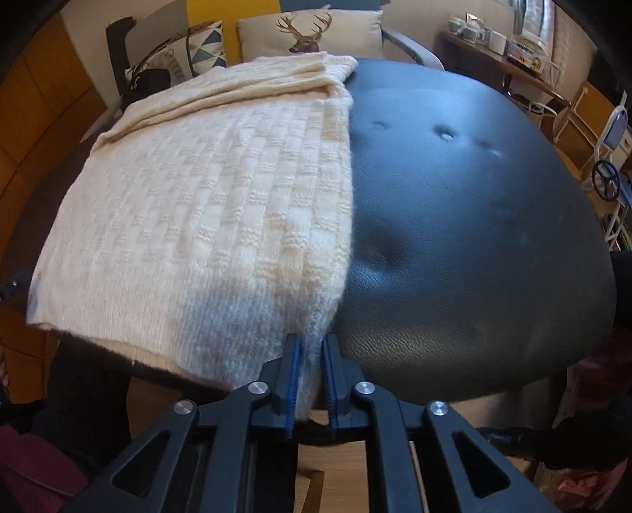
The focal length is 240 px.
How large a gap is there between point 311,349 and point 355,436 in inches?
2.30

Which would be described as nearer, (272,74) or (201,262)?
(201,262)

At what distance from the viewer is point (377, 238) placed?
6.34 inches

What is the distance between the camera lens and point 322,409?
0.378 feet

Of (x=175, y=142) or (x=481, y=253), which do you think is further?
(x=175, y=142)

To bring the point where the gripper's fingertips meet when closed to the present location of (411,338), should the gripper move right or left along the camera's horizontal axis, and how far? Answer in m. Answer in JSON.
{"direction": "right", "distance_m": 0.058}

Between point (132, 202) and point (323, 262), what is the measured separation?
20.4cm

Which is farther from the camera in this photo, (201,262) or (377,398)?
(201,262)

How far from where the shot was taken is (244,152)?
19.6 cm

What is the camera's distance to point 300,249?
146 millimetres

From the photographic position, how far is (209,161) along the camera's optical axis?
0.197 meters

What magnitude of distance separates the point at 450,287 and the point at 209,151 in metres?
0.243

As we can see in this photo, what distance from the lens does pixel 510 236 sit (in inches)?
6.04

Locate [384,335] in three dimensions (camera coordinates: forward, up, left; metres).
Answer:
(0.134, -0.035, -0.042)

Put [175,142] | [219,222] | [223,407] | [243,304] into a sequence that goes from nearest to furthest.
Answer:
[223,407] < [243,304] < [219,222] < [175,142]

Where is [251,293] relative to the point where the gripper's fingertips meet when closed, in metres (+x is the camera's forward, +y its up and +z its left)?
(0.008, 0.025, 0.036)

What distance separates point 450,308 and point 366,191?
0.107m

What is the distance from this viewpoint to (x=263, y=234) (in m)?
0.154

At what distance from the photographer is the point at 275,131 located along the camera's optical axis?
0.678ft

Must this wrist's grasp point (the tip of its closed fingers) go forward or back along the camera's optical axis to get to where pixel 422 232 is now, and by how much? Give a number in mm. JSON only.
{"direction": "forward", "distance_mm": 31}

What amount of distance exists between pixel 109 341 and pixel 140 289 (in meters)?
0.052

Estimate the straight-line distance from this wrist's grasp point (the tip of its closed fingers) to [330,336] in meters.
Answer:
0.020

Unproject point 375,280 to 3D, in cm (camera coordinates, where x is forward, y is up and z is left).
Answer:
(14.8, -0.4, -4.0)

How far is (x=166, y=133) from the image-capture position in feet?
0.796

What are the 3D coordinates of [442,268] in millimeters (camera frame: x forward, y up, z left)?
(148, 4, -89)

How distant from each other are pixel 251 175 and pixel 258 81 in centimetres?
19.6

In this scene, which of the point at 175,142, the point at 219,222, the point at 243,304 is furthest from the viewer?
the point at 175,142
